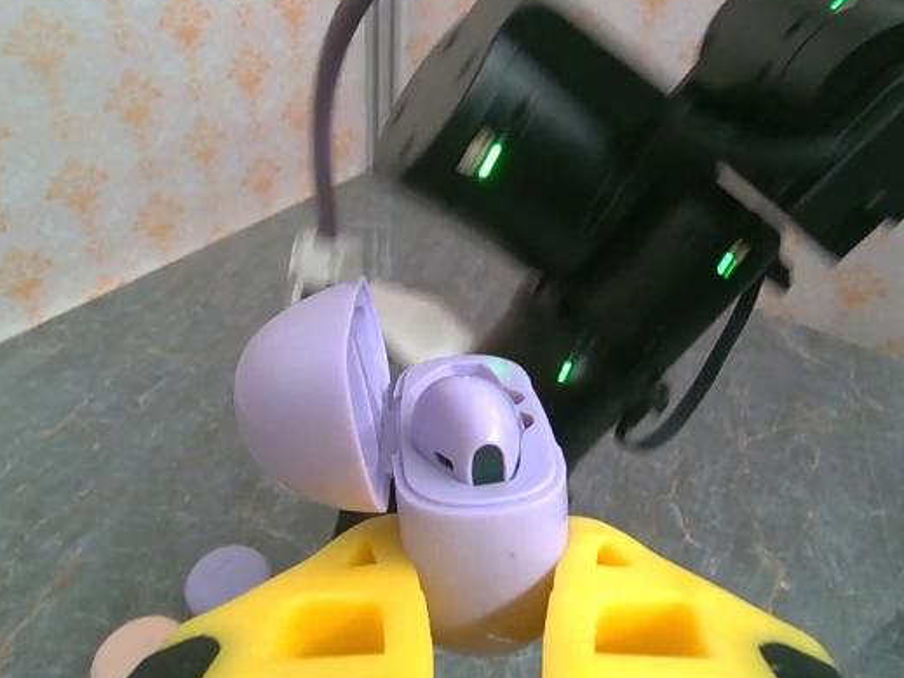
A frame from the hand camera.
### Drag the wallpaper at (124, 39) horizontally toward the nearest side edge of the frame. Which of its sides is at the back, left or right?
Right.

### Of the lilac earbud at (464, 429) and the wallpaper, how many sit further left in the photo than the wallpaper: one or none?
None.

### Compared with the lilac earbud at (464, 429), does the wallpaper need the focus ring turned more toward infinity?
Yes.

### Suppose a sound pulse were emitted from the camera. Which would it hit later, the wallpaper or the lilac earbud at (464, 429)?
The wallpaper.

